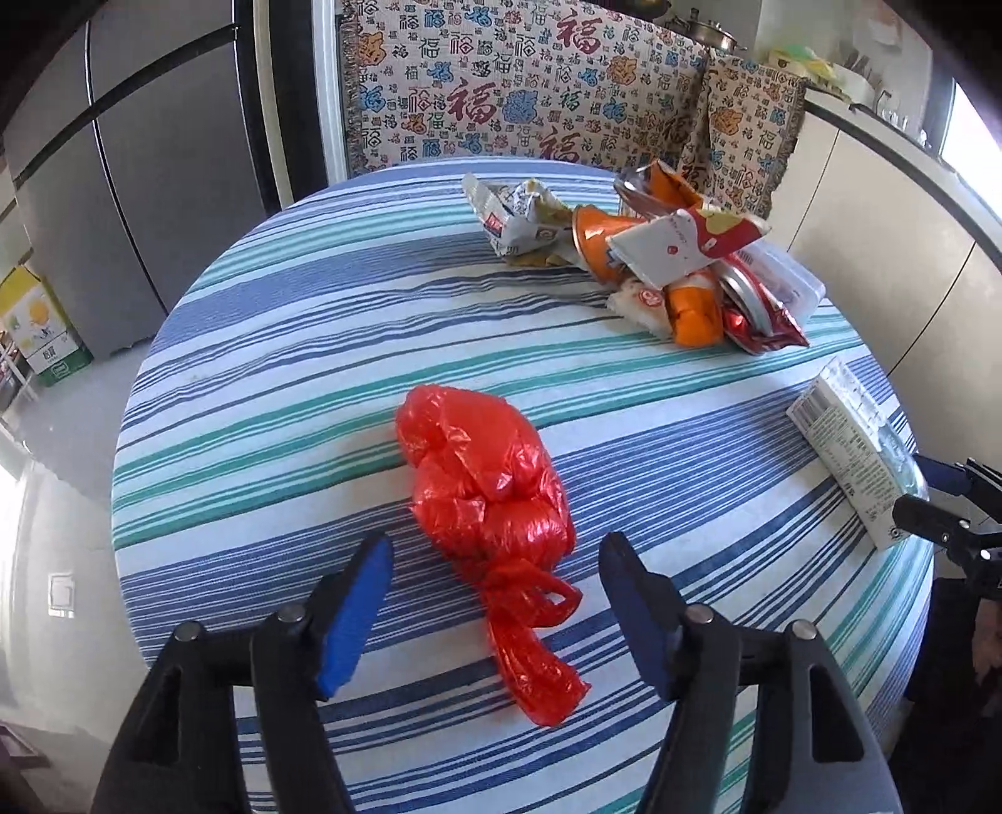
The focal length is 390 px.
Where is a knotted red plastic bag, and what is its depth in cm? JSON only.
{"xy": [485, 494], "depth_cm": 12.6}
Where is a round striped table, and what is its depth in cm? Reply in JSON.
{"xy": [282, 350], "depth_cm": 21.3}
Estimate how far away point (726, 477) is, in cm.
18.5
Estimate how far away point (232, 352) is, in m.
0.21
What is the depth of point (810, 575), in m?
0.15
